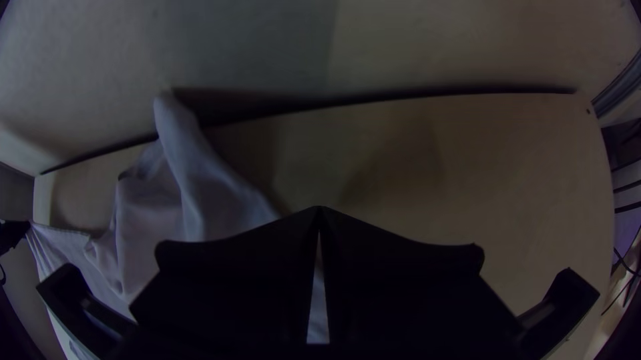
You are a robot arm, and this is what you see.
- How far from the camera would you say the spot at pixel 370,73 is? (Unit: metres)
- About 0.130 m
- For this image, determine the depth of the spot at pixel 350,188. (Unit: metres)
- About 0.124 m
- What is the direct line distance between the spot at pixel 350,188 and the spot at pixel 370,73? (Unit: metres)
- About 0.069 m
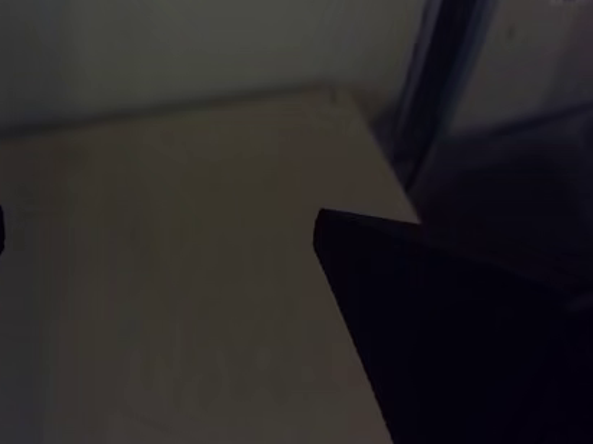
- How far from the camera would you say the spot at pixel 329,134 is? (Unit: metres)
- About 0.518 m
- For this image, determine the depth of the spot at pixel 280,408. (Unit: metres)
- About 0.361 m
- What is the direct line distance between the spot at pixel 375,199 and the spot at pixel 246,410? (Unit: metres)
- About 0.230 m
